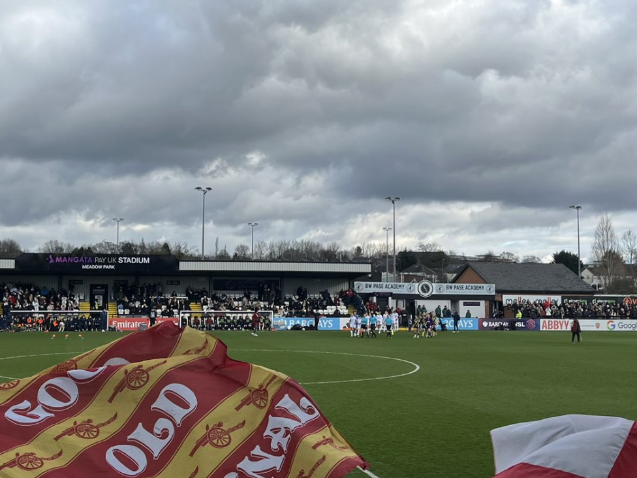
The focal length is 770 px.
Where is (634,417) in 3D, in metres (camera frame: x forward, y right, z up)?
(17.77, 7.18, -4.08)

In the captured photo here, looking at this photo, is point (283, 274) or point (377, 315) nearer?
point (377, 315)

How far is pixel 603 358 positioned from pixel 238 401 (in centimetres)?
3131

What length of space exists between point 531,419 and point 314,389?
6.57 metres

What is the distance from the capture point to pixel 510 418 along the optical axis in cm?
1719

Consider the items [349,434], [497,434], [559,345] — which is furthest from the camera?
[559,345]

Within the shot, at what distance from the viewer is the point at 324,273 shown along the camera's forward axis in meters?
72.9

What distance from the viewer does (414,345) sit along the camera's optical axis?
1668 inches

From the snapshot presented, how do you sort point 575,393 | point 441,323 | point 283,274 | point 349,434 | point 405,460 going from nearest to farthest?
point 405,460, point 349,434, point 575,393, point 441,323, point 283,274

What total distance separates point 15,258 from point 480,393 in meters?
55.1

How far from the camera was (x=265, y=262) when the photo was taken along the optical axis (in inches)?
2781

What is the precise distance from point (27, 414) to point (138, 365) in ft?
3.07

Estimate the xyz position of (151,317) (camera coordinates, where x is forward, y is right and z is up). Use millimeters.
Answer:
(58798, -12907, -6059)

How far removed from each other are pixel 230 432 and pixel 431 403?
46.7ft

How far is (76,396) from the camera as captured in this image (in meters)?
5.95

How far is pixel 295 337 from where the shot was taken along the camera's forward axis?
47.7m

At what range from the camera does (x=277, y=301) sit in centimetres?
7118

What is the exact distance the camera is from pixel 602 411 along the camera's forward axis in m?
18.4

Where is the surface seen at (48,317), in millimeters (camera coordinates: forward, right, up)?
(56406, -20173, -5845)

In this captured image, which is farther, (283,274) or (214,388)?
(283,274)

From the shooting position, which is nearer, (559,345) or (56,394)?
(56,394)

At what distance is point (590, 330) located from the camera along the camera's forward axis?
6507 centimetres

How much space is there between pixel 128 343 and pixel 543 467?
338 cm
